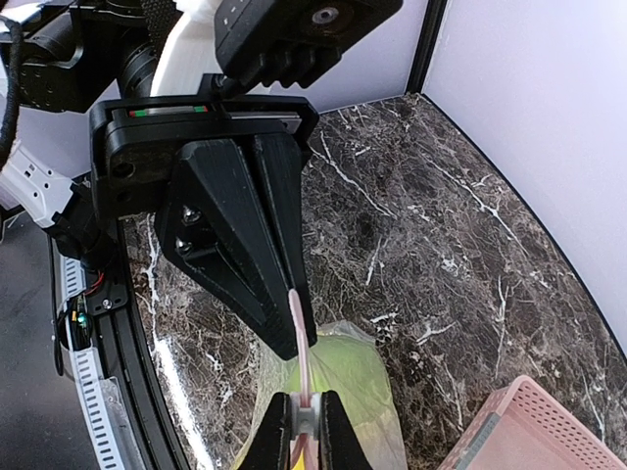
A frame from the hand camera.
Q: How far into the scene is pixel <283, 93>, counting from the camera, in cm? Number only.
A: 62.1
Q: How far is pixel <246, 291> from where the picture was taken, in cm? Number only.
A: 12.9
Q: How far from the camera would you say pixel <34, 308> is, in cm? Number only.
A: 41.9
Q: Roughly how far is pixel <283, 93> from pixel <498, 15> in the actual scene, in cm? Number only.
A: 46.0
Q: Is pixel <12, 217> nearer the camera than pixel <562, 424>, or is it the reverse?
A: pixel <562, 424>
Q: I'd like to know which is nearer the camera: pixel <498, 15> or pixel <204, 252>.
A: pixel <204, 252>
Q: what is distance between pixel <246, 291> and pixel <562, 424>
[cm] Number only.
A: 46.3
